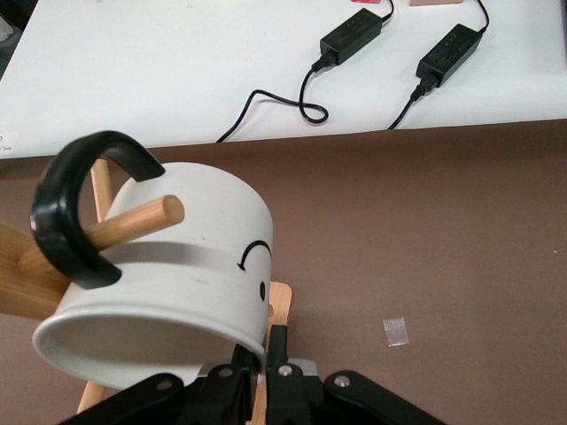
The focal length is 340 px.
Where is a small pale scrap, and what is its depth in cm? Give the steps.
Location: (394, 327)
Opposite edges: (393, 319), (399, 345)
Span in the image = √((399 - 393)² + (345 - 319)²) = 27 px
Physical span ≈ 2.9 cm
Depth = focal length × physical span / span in the image = 340 × 2.9 / 27 = 36.5 cm
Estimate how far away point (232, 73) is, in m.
0.595
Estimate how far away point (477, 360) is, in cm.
37.1
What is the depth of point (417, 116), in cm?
52.4
